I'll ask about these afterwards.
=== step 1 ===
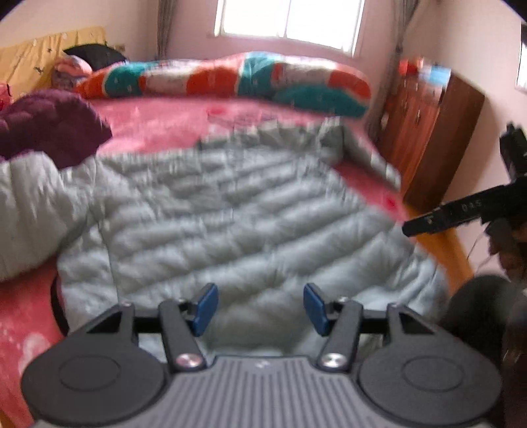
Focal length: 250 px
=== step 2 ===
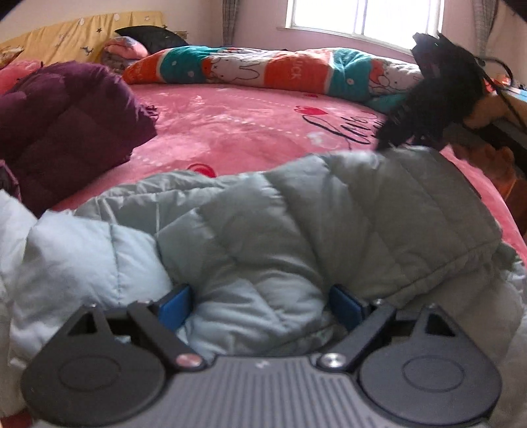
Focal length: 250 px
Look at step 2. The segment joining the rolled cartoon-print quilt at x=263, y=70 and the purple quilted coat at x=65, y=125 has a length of 0.672 m.
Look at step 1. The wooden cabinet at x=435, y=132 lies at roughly 1.050 m from the camera.
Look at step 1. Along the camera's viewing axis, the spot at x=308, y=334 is 0.186 m out.
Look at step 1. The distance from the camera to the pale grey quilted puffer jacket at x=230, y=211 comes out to 0.293 m.
